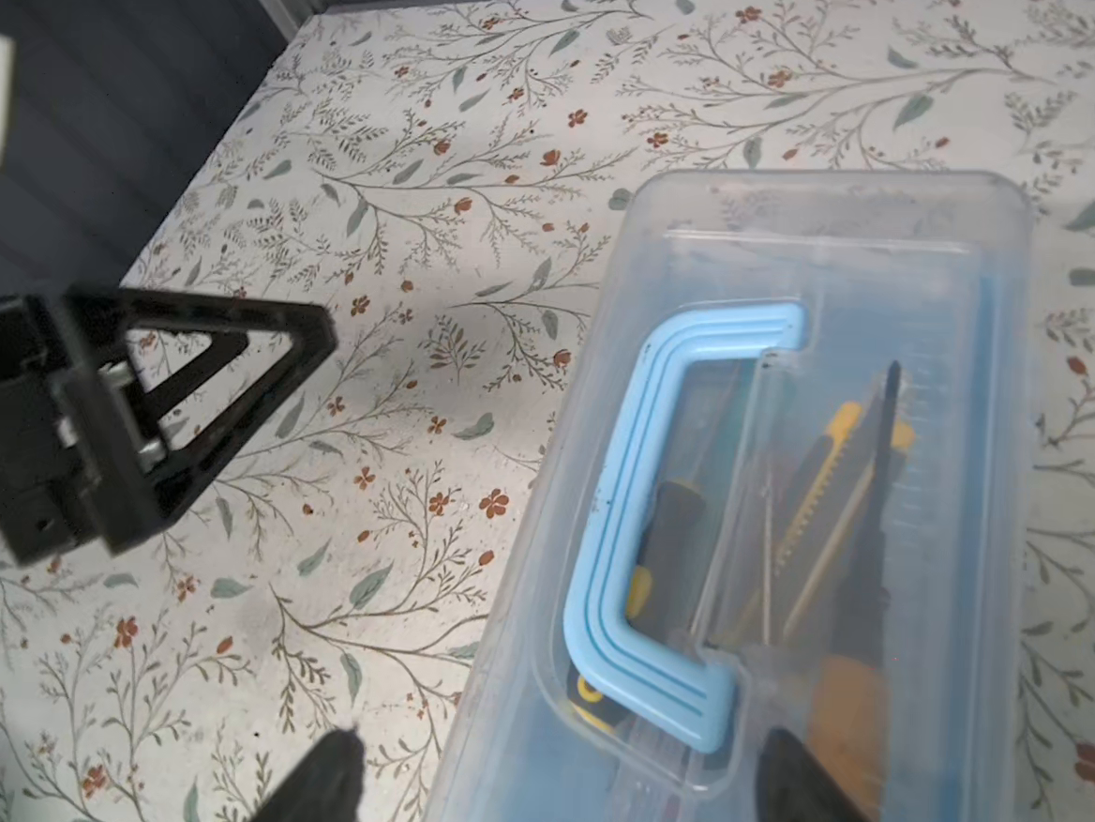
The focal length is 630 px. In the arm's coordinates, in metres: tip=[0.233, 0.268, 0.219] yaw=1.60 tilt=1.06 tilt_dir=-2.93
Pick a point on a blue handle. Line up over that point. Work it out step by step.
Blue handle: at (682, 692)
Spot straight below the gripper: (706, 809)
Offset right in the image: about 0.009 m, ignoring height (the point only appears left of the landing spot because of the viewpoint)
Offset up in the image: about 0.025 m
Image right, in the arm's axes = (cos(yaw), sin(yaw)) = (cos(1.60), sin(1.60)) = (-0.029, 1.000)
Image up, in the arm's axes = (-sin(yaw), cos(yaw)) = (-1.000, -0.029)
Move = offset right * image right + offset up * image up = 0.009 * (-0.029, 1.000) + 0.025 * (-1.000, -0.029) = (-0.025, 0.008) m
Target = tip + move = (0.233, 0.268) + (-0.025, 0.008) = (0.208, 0.276) m
Distance to move = sqrt((-0.025)^2 + 0.008^2) = 0.026 m
Lined up before moving (within 0.02 m)? 0.026 >= 0.02, so no
